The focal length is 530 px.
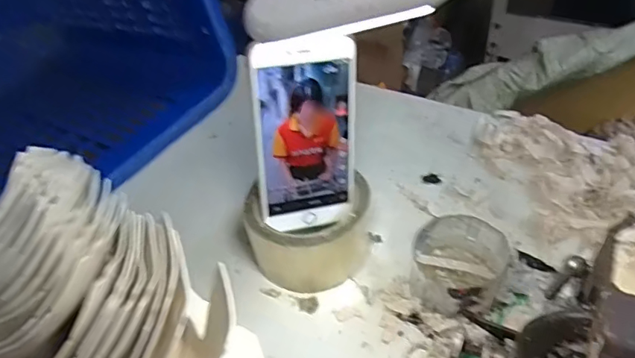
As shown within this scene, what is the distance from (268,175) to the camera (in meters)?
0.406

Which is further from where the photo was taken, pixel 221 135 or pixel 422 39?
pixel 422 39

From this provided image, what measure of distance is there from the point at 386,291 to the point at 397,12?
295mm

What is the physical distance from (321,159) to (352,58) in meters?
0.081

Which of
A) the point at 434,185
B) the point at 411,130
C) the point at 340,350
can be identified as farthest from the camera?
the point at 411,130

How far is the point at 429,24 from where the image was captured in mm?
1687

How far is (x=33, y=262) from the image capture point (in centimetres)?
27.6

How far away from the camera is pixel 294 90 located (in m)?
0.381

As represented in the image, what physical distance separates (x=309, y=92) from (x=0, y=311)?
0.233 meters

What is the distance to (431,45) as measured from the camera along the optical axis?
1.644 meters

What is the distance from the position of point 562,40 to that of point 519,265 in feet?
1.782

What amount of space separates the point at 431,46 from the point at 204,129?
120.3cm

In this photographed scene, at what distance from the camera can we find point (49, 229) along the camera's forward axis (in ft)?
0.922

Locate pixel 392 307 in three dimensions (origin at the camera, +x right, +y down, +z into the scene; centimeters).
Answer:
(5.9, 10.2, 42.0)

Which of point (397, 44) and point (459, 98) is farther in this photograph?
point (397, 44)

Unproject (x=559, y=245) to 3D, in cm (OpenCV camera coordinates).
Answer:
(20.0, 5.5, 44.0)

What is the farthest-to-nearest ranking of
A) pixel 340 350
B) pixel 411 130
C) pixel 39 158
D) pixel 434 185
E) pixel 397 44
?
pixel 397 44 > pixel 411 130 > pixel 434 185 > pixel 340 350 > pixel 39 158

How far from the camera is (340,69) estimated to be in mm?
386

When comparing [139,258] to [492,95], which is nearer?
[139,258]

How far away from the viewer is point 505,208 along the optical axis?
1.578 ft

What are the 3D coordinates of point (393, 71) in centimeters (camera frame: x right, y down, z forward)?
(23.2, -33.0, 162.9)

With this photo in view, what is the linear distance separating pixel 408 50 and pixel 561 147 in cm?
122.5

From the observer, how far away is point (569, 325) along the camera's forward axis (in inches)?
11.64
